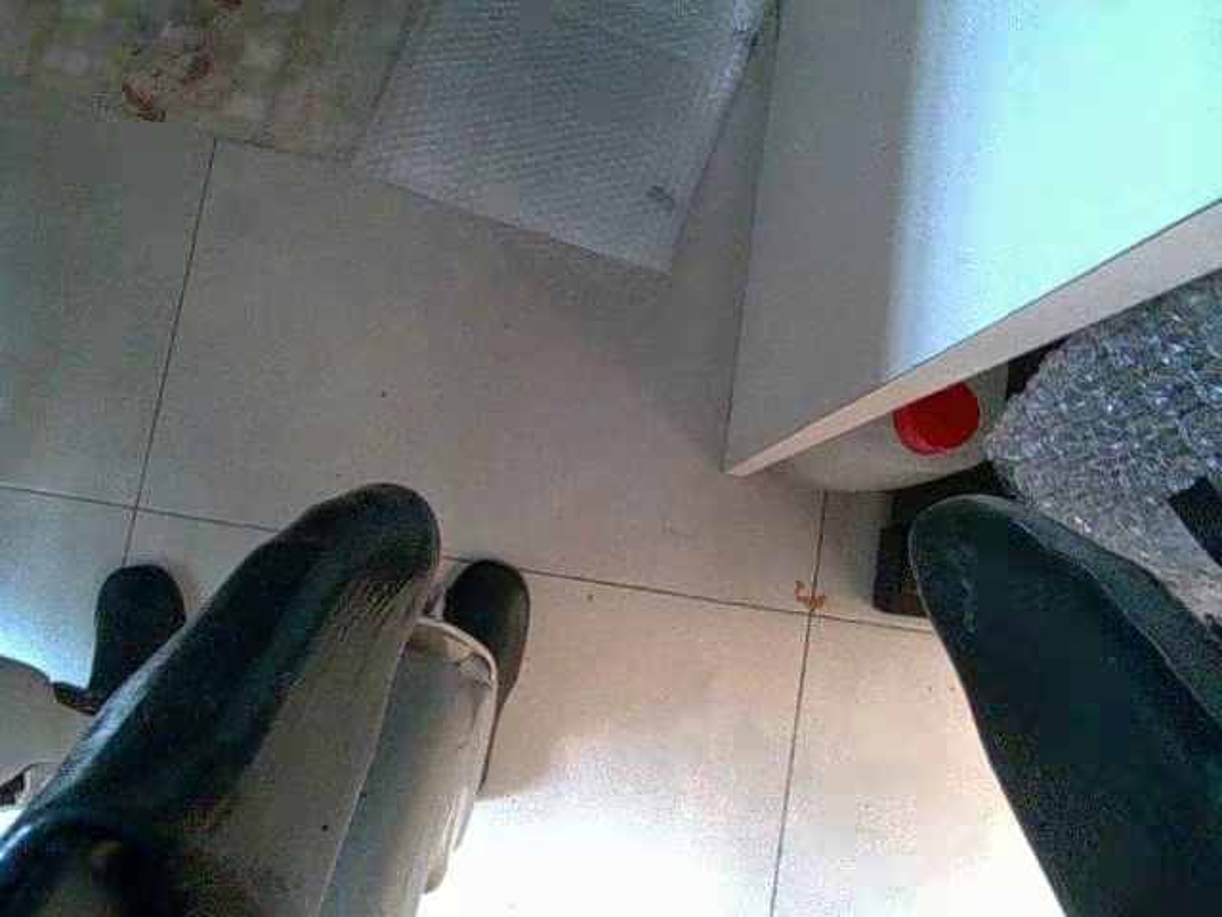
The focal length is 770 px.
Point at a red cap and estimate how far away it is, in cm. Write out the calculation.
Position in the image: (940, 421)
Edges: (899, 440), (978, 406)
Apparent span = sqrt((978 - 899)^2 + (440 - 406)^2) = 86 px
Actual span ≈ 5.2 cm
Distance from the camera = focal length * actual span / apparent span = 770 * 5.2 / 86 = 46.6 cm
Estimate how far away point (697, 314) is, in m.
0.671
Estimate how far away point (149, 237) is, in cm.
65.6
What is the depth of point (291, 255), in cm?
65.8
